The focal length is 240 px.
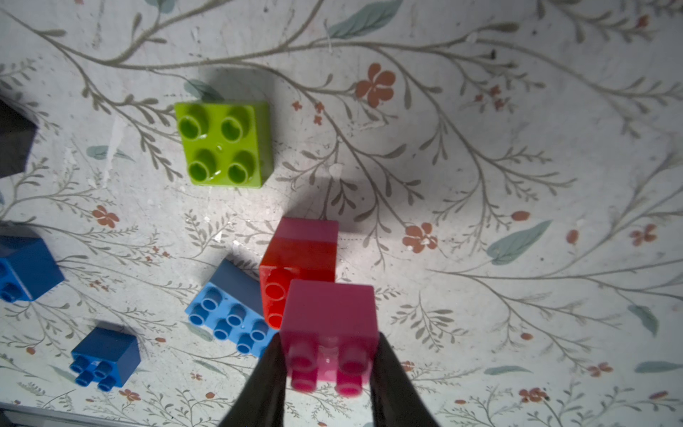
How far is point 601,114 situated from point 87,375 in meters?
0.336

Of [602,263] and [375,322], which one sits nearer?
[375,322]

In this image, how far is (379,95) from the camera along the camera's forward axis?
10.3 centimetres

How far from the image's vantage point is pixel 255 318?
13.9 cm

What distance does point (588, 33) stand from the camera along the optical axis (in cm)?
8.9

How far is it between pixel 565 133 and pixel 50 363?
0.398 m

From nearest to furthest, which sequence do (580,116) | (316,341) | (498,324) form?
(316,341), (580,116), (498,324)

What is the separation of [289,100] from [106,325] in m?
0.214

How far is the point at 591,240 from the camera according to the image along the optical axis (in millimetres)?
124

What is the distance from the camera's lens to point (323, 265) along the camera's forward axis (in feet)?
0.334

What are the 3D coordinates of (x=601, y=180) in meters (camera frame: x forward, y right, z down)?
(0.111, 0.126, -0.012)

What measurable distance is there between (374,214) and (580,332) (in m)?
0.155

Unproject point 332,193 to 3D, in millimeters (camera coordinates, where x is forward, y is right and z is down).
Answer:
(124, 0, -7)

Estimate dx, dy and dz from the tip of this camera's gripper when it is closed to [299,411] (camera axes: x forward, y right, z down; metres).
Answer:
(0.118, -0.030, 0.118)

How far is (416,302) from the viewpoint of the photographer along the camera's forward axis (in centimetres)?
15.1

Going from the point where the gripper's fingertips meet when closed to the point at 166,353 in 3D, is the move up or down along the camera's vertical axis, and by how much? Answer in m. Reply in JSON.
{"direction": "down", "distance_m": 0.058}

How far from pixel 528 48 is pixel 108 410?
41.4 centimetres

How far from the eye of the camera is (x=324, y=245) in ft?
0.370

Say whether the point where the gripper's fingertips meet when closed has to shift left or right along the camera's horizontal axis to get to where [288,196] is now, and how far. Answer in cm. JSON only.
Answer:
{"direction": "left", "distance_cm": 2.3}

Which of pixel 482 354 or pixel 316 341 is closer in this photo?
pixel 316 341

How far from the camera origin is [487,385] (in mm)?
180

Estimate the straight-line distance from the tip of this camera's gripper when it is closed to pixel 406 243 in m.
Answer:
0.065

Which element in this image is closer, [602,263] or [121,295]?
[602,263]

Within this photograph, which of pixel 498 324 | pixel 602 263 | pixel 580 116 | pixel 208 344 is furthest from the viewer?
pixel 208 344

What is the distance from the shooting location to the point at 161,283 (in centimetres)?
15.9

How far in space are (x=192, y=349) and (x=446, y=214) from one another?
206mm

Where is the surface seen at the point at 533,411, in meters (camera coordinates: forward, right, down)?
(0.189, 0.160, 0.150)
